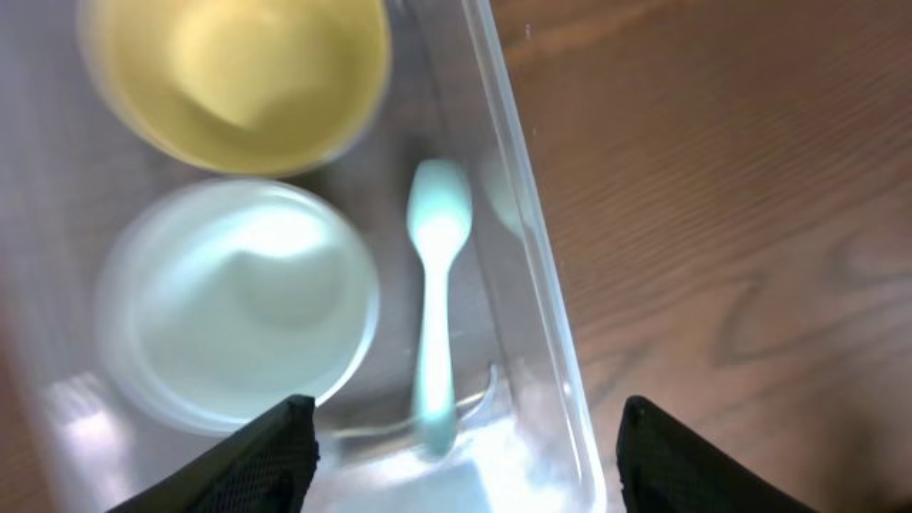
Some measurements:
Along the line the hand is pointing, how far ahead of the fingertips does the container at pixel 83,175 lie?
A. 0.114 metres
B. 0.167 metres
B. 0.167 metres
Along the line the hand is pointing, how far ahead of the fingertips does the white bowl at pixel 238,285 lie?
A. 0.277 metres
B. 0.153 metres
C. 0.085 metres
B. 0.153 metres
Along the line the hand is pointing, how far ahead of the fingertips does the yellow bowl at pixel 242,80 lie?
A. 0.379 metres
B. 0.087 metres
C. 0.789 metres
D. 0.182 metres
D. 0.182 metres
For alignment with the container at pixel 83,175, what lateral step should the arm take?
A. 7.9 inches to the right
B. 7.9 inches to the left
B. 7.9 inches to the left
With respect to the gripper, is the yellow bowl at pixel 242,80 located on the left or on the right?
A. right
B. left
B. left
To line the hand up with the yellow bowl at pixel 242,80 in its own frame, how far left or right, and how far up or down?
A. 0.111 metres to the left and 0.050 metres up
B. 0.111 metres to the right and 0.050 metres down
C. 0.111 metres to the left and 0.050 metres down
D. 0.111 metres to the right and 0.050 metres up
A. 0.111 metres to the left and 0.050 metres up
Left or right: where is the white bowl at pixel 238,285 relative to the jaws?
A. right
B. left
B. left
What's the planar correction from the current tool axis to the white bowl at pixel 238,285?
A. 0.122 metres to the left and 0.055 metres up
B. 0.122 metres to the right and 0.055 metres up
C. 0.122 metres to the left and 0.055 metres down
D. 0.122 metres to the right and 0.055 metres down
C. 0.122 metres to the left and 0.055 metres down
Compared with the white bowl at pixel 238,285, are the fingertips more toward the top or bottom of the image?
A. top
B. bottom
B. bottom
